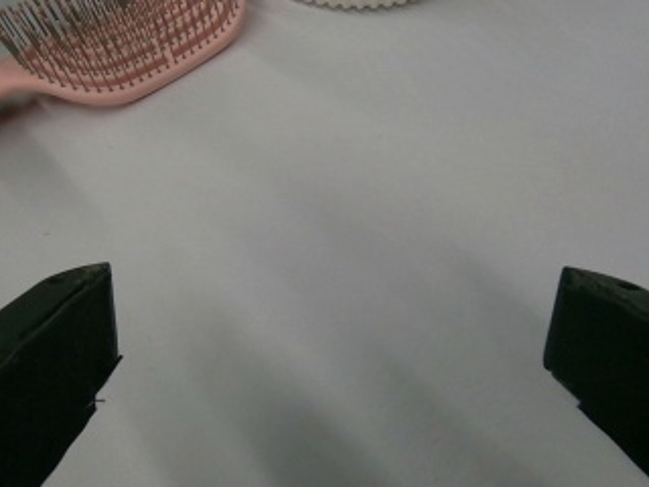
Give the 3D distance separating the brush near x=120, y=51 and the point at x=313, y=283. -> From the brush near x=120, y=51 to the point at x=313, y=283 it is 15.3 centimetres.
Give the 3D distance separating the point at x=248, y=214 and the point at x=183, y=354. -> From the point at x=248, y=214 to the point at x=183, y=354 it is 5.7 centimetres.
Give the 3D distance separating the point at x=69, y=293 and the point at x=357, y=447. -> From the point at x=69, y=293 to the point at x=357, y=447 it is 9.2 centimetres.
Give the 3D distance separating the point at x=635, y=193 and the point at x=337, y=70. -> From the point at x=635, y=193 to the point at x=337, y=70 it is 13.0 centimetres.
